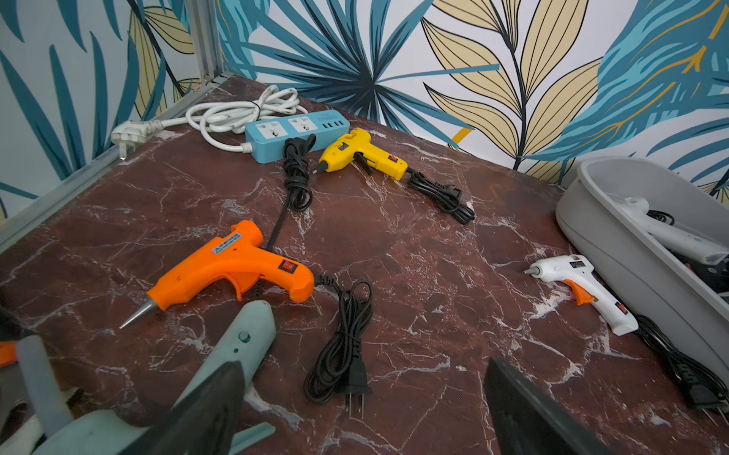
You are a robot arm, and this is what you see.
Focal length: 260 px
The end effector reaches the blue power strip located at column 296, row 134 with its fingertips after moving 96 mm to the left, 32 mm up and 321 mm forward.
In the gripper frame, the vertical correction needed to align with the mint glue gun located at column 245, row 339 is 75 mm down.
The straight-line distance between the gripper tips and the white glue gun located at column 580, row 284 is 396 mm.
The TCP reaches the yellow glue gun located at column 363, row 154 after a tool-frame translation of 0 mm to the left, 1 mm up and 344 mm forward.
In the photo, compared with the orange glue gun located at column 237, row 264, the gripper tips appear lower.
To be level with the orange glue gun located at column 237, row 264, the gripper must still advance 131 mm.
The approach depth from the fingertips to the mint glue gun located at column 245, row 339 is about 77 mm.
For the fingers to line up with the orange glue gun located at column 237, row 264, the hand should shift 115 mm to the left.
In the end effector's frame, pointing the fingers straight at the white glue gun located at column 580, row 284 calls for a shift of 300 mm to the right and 139 mm down.
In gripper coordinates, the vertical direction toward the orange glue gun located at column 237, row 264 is down.
